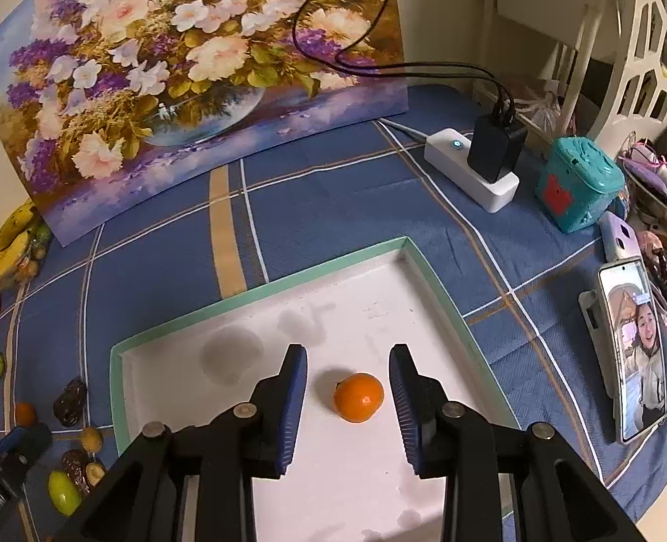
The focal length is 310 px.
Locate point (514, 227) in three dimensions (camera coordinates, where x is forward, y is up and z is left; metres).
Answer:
(0.276, 0.046, -0.187)

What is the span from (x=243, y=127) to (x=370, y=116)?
17.4cm

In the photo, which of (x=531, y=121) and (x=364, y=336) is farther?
(x=531, y=121)

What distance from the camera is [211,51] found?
27.1 centimetres

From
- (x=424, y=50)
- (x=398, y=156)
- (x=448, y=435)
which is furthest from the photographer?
(x=424, y=50)

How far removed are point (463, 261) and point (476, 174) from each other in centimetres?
10.1

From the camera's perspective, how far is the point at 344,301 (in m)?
0.26

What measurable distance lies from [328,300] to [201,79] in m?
0.30

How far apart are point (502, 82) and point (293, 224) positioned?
1.543 ft

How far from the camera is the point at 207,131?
33.8 centimetres

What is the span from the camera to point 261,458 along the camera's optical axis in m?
0.06

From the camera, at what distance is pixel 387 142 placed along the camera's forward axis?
365mm

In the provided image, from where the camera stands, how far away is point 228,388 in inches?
8.84

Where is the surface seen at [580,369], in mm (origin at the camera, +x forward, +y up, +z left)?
(193, -86, -216)

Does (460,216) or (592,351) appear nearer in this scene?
(592,351)

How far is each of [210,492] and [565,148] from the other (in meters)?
0.36

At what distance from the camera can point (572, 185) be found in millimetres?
228

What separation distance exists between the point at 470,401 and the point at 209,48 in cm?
44.2

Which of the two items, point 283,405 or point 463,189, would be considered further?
point 463,189

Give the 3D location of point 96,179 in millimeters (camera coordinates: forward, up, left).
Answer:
(316, 126, 330)

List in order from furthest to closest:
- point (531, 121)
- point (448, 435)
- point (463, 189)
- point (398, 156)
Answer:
point (531, 121) > point (398, 156) > point (463, 189) > point (448, 435)

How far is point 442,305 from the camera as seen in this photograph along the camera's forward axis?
225 millimetres

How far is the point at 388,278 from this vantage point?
0.855ft
